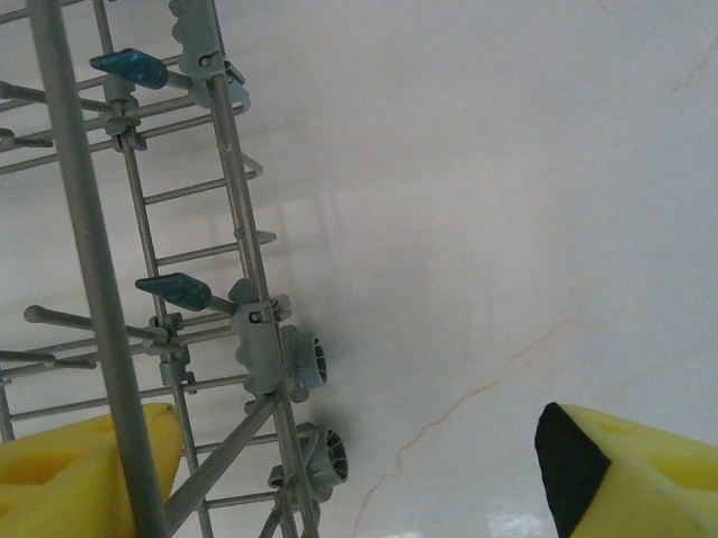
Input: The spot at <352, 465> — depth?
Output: Approx. 22.3 centimeters.
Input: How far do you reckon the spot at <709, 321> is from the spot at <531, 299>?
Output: Approx. 8.2 centimeters.
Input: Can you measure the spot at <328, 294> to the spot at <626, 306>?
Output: Approx. 14.4 centimeters.
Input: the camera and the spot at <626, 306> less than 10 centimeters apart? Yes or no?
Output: No.
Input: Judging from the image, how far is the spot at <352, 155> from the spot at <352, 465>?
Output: Approx. 15.6 centimeters.
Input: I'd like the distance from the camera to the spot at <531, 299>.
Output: Approx. 21.4 centimeters.
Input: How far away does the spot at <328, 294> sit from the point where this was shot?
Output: Approx. 22.3 centimeters.
